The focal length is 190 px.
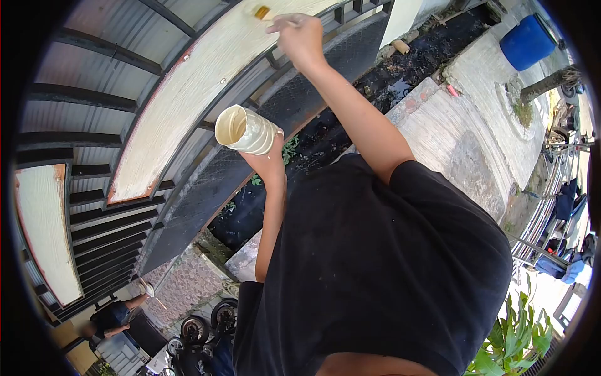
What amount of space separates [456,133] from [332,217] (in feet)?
5.143

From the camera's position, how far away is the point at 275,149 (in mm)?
403

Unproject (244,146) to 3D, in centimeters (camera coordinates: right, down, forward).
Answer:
(-12.1, -7.9, 34.3)

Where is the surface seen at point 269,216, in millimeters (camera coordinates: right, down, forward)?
(-86, 61, 417)

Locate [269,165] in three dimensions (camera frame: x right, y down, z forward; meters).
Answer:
(-0.085, -0.049, 0.408)

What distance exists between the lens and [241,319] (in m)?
0.272

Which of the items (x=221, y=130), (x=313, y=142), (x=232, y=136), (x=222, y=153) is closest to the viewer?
(x=221, y=130)

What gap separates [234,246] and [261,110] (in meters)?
1.710

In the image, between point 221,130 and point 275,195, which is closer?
point 221,130

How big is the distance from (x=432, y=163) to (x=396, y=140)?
1276mm

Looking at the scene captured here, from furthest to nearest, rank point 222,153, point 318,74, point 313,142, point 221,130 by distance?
point 313,142, point 222,153, point 221,130, point 318,74

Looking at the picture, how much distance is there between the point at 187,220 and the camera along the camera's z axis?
102.9 cm

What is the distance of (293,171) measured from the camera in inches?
70.76

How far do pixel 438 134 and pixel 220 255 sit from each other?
2208 millimetres

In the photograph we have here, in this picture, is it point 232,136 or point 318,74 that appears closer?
point 318,74

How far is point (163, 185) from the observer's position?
0.565 m

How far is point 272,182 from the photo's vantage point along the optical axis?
41.3cm

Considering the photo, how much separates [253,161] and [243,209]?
64.91 inches

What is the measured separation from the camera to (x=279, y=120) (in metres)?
0.922

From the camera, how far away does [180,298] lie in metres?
1.796

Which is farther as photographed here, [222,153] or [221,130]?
[222,153]

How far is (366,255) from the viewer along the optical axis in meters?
0.196

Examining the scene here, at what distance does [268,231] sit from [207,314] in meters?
2.444
